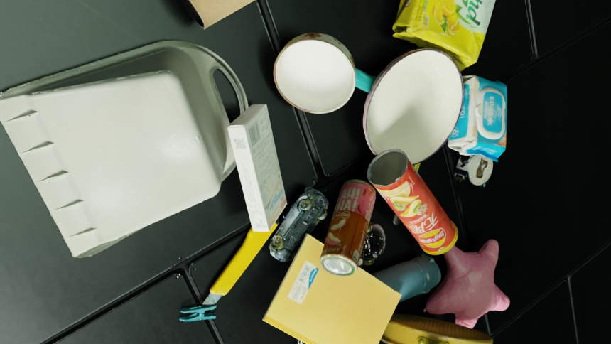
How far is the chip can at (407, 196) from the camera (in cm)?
106.3
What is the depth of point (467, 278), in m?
1.17
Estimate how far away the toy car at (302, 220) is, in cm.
98.1
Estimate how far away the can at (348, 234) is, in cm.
98.6
